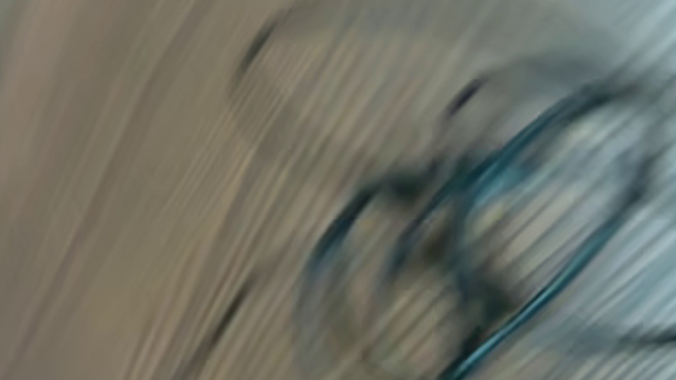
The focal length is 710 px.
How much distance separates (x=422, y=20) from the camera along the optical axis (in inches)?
12.94

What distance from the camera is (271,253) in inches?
16.00

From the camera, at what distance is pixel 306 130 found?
1.250ft

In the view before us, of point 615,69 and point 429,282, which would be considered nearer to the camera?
point 615,69

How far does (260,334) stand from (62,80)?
0.805 feet

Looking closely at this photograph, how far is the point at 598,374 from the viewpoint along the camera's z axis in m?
0.29

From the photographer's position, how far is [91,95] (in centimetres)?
50.7

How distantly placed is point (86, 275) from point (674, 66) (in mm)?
422

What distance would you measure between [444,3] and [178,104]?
196 mm

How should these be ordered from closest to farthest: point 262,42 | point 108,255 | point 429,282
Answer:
point 429,282, point 262,42, point 108,255

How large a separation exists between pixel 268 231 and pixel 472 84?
0.498ft

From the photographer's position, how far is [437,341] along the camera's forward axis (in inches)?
13.32

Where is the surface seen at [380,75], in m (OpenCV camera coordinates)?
(0.022, -0.055, 0.347)

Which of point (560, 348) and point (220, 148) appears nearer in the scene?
point (560, 348)

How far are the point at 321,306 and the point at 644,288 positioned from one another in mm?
174

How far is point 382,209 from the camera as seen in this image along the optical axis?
0.35 metres

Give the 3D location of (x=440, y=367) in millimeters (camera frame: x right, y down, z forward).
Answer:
(50, 85, 339)

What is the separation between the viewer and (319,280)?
38.4cm

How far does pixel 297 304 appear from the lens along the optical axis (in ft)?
1.30

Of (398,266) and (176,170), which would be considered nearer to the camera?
(398,266)

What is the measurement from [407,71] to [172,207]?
19.5cm

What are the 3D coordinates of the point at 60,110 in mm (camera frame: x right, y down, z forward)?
(-195, -56, 535)

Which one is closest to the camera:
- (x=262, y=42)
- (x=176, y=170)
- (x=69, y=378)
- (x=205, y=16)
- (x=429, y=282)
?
(x=429, y=282)
